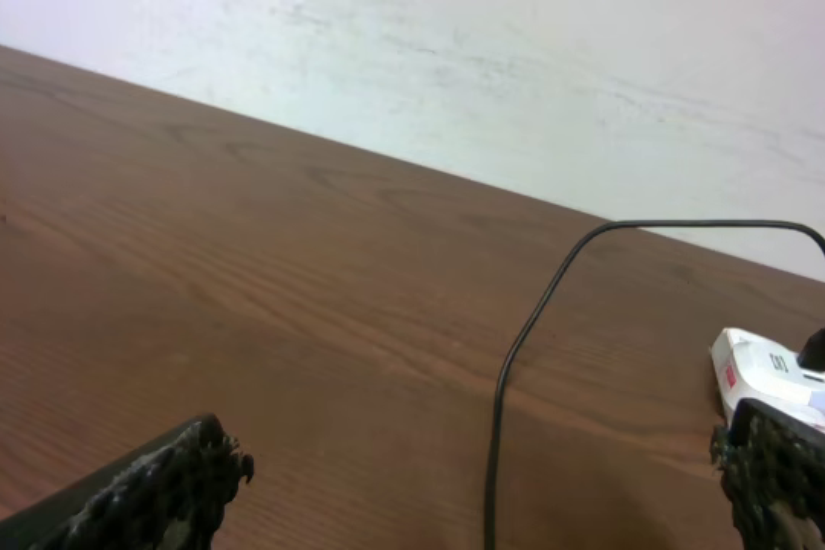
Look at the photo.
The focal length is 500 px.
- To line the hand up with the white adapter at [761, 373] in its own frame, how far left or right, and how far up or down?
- Right: 7.4 in, then down: 4.7 in.
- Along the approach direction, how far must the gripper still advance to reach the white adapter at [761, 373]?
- 7.4 in.
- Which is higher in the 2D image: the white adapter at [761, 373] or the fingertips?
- The white adapter at [761, 373].
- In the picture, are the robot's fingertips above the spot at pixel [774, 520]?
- Yes.
